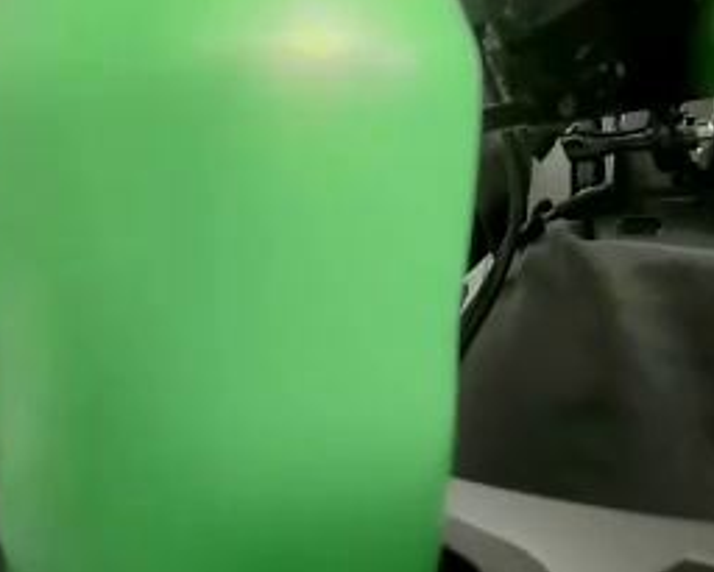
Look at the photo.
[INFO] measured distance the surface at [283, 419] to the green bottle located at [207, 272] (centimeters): 1.9
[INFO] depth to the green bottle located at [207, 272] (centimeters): 4.1
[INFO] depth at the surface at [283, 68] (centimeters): 4.0
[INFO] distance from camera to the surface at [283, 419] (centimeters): 4.7
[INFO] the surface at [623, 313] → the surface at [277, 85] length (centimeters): 19.4
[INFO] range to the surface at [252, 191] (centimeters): 4.1
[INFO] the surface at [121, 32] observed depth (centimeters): 3.4
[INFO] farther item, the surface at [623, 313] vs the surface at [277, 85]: surface at [623, 313]
